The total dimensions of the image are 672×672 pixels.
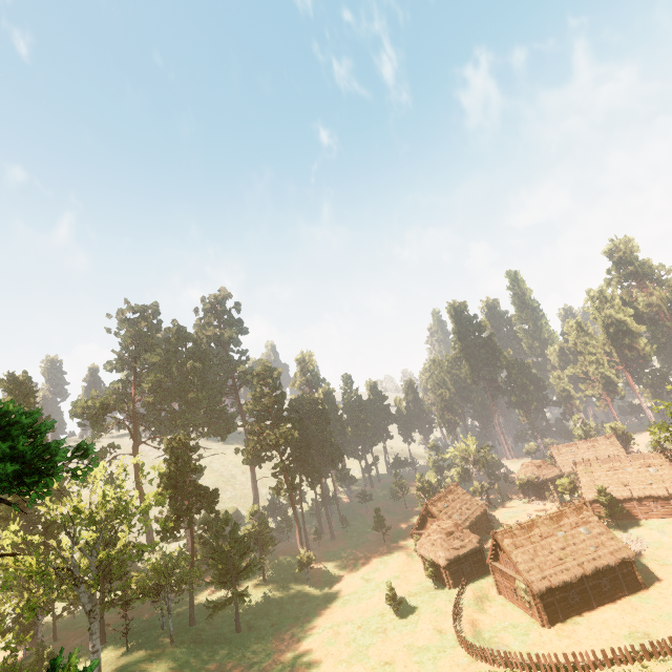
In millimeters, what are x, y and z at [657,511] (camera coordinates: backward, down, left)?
(-47281, 24749, -45287)

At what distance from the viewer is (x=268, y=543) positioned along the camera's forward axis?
175ft

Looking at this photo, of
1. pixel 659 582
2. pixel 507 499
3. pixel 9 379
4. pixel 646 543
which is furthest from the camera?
pixel 507 499

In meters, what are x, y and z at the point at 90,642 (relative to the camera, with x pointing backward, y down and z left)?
(-32.56, 29.66, 23.76)

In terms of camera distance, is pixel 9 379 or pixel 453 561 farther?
pixel 9 379

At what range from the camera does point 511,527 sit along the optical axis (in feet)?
129

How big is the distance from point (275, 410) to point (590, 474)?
55.5 metres

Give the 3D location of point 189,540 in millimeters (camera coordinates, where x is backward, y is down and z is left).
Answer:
(-61062, 37115, 26619)

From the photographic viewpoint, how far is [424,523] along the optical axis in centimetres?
5553

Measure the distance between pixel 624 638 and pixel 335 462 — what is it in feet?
179

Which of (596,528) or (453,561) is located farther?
(453,561)

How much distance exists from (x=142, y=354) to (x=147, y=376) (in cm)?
568

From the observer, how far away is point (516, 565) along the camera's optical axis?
118 ft

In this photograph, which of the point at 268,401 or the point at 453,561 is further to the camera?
the point at 268,401

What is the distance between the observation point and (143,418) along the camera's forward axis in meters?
66.5

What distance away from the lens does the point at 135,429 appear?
62719 mm

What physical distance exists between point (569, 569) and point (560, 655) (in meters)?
8.27

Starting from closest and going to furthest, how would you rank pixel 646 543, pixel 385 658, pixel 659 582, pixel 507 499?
1. pixel 385 658
2. pixel 659 582
3. pixel 646 543
4. pixel 507 499

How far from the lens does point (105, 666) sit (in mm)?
38125

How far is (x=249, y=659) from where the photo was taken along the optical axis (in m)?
37.7

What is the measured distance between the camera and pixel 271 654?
38.0 meters

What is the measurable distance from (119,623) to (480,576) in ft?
173

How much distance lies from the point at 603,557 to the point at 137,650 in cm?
5410
